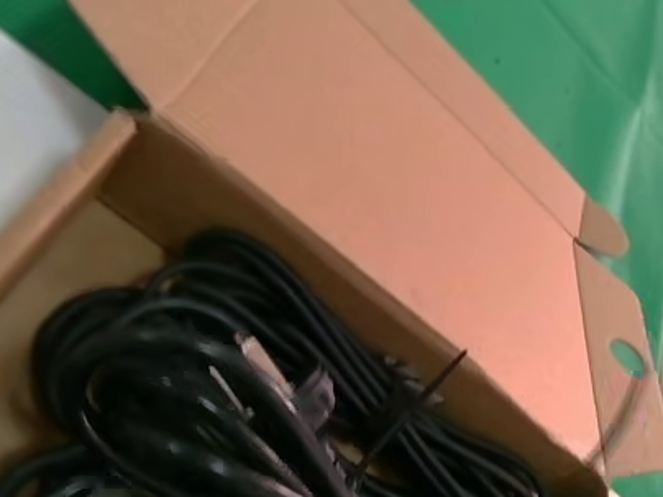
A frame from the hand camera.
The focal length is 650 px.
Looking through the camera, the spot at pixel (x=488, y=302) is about 278 millimetres away.
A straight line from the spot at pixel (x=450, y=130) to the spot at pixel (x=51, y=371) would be 240 millimetres long.
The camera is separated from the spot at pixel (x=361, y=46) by 333 millimetres.
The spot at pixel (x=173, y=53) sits 225 millimetres from the camera.
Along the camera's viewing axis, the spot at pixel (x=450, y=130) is 352 millimetres out.
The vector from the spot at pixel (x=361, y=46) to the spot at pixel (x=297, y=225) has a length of 148 millimetres.
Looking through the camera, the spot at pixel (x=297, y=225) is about 221 millimetres away.
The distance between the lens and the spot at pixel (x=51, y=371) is 190 millimetres.
